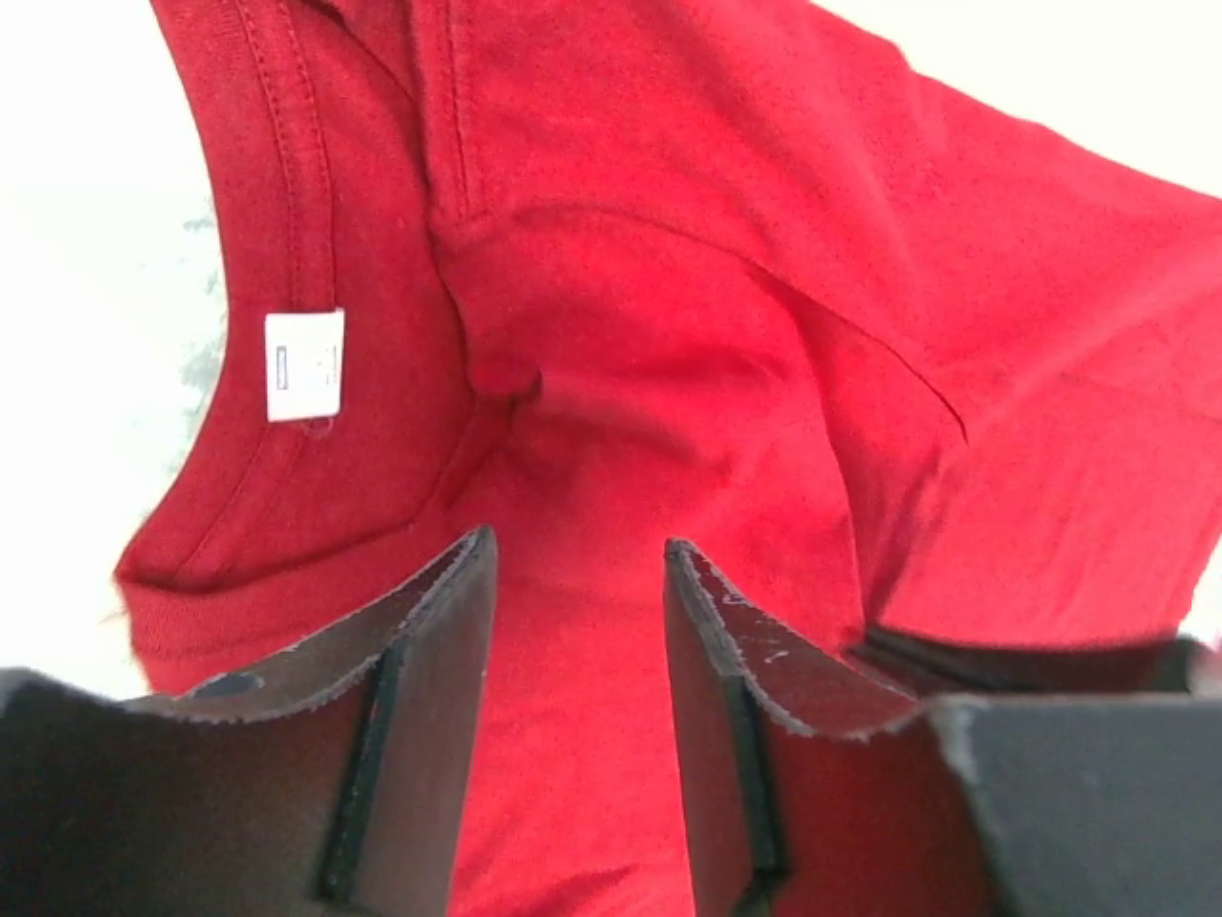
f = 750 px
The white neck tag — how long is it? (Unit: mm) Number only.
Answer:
26
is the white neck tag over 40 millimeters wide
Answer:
No.
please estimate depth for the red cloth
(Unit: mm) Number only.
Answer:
242
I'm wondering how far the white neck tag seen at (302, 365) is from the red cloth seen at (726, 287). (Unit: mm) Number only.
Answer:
132
